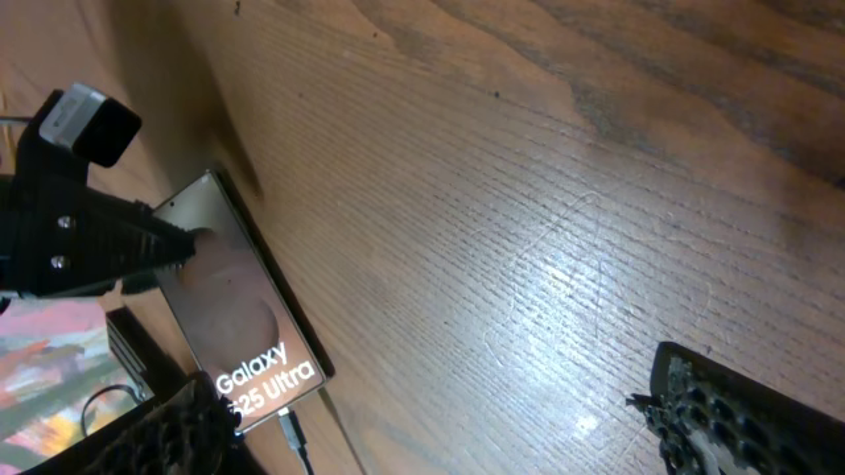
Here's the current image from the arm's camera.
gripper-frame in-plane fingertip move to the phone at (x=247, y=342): 0.118 m left and 0.117 m down.
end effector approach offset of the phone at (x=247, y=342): 0.163 m.
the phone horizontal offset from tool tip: 0.118 m left.
